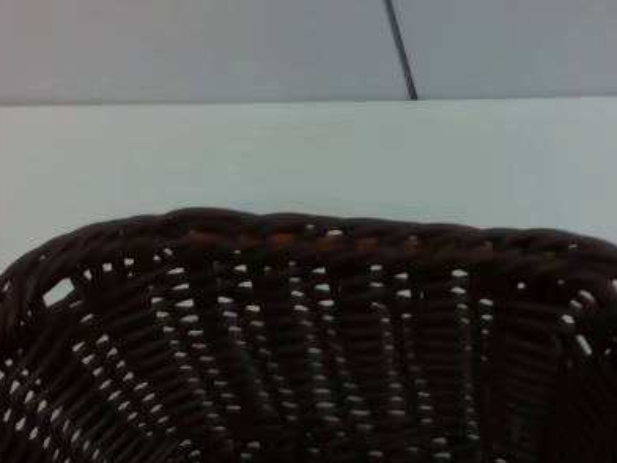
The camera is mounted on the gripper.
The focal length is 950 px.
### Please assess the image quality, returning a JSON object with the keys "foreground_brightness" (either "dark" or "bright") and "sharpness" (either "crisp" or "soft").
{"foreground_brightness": "dark", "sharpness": "soft"}

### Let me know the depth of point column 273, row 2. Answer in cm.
Measured from the camera, point column 273, row 2 is 43.7 cm away.

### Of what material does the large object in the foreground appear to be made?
It appears to be made of woven wicker or a similar rattan-like material.

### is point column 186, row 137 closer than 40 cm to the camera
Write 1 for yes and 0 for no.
0

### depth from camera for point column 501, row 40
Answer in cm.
Along the camera's viewing axis, point column 501, row 40 is 41.0 cm out.

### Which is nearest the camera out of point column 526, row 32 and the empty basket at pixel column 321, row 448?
Comparing how far point column 526, row 32 and the empty basket at pixel column 321, row 448 are from the camera, the nearer is the empty basket at pixel column 321, row 448.

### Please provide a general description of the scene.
A dark brown woven basket occupies the lower part of the view, with small gaps of light showing through its weave. Behind it is a plain, pale surface, and beyond that a greyish area crossed by a thin dark line.

